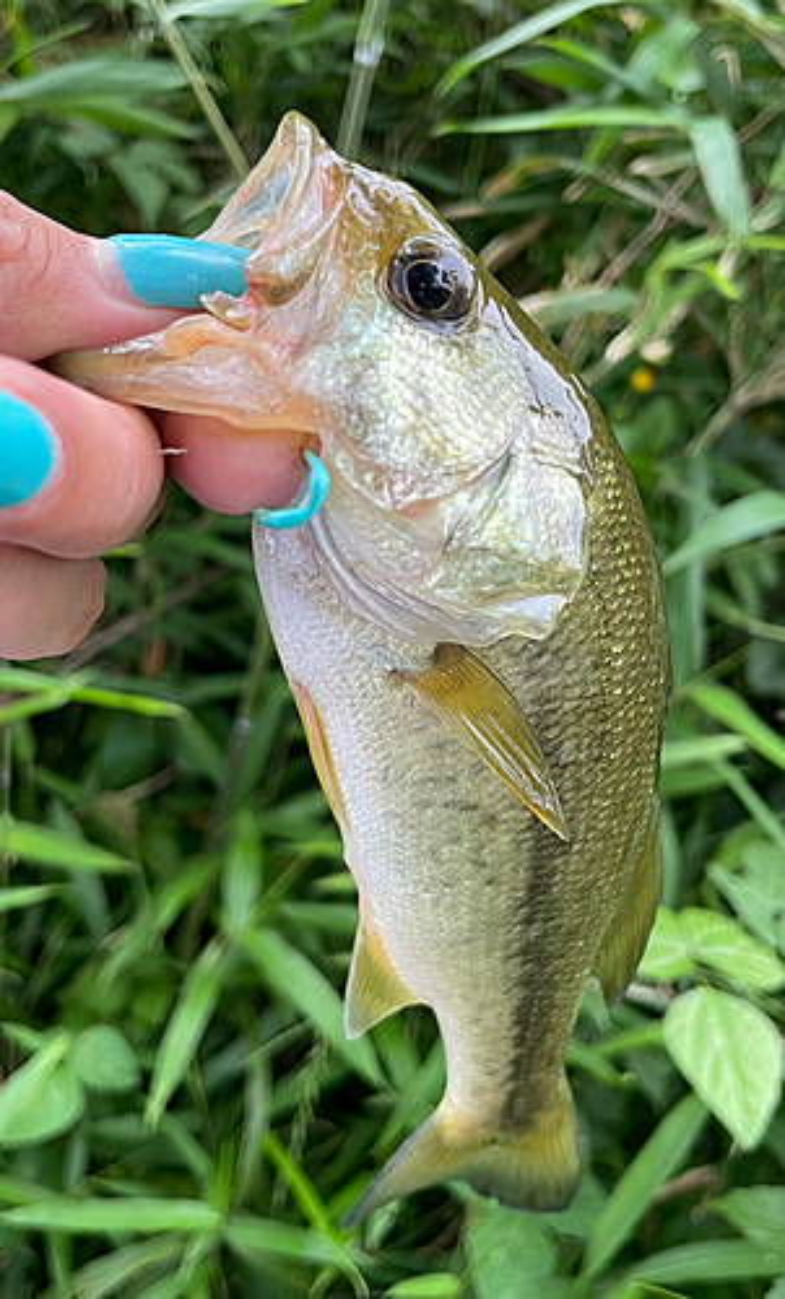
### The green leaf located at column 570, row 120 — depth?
It's roughly 29.4 centimetres from the lens.

